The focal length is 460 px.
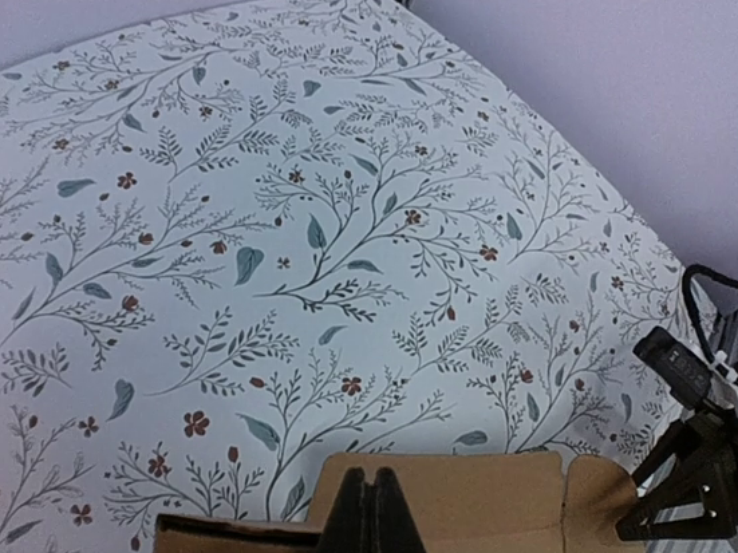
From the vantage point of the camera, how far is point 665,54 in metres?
0.445

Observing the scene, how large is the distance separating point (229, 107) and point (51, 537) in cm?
38.0

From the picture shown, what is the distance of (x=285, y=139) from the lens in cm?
39.8

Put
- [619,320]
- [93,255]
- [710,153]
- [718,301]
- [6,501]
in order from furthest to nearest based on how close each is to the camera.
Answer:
[718,301] → [710,153] → [619,320] → [93,255] → [6,501]

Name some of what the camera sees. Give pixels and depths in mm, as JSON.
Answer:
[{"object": "cardboard", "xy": [480, 514], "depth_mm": 257}]

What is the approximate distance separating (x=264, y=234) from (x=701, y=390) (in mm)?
321

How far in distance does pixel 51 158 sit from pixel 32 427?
8.81 inches

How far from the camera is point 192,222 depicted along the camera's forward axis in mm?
326

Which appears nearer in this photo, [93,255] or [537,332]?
[93,255]

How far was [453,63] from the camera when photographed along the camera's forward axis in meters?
0.563

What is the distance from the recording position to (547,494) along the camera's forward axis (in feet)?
0.869

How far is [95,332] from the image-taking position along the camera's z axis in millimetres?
262

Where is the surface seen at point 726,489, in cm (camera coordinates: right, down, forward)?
(21.8, 13.4, 20.0)

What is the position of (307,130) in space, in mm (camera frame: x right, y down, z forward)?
(-58, -137, 412)

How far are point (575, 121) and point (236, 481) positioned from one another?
2.022ft

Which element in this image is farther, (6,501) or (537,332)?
(537,332)

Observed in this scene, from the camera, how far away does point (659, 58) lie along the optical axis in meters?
0.454

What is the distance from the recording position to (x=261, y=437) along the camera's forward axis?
10.44 inches
